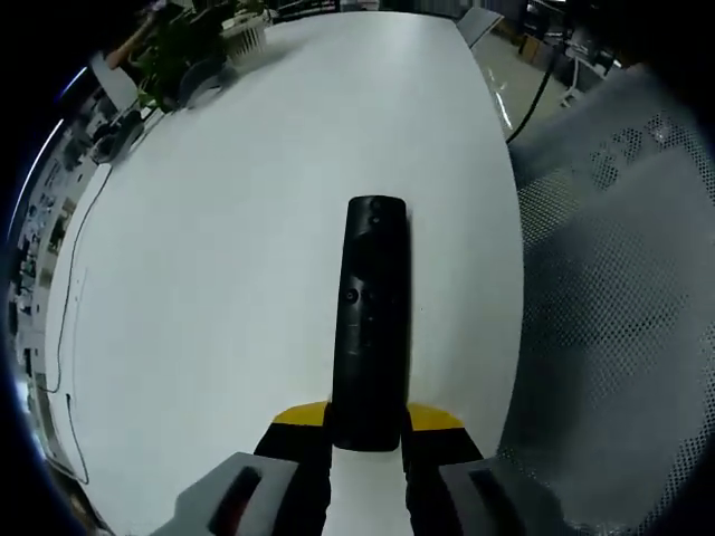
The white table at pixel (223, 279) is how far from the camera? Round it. 15 centimetres
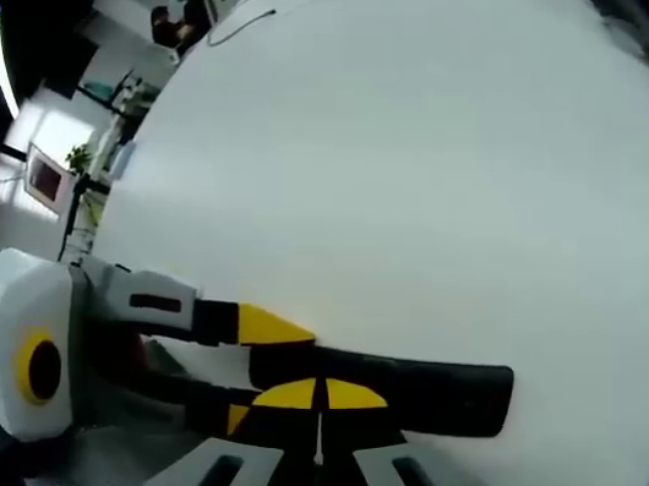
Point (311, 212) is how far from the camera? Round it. 18 centimetres
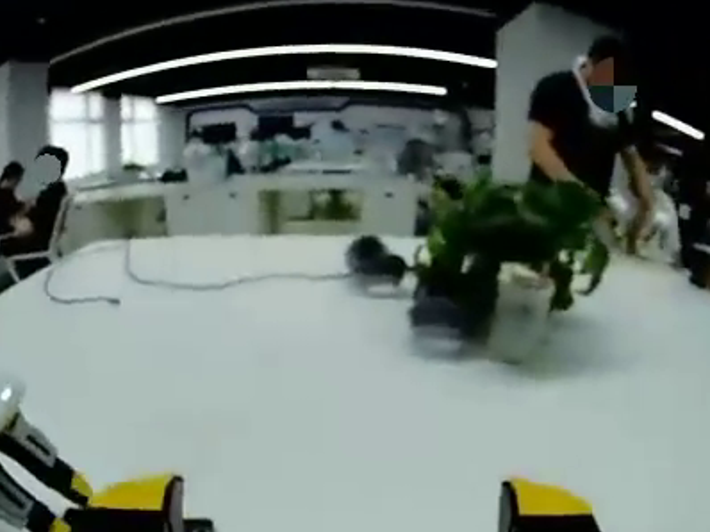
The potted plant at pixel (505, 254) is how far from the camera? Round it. 55 centimetres
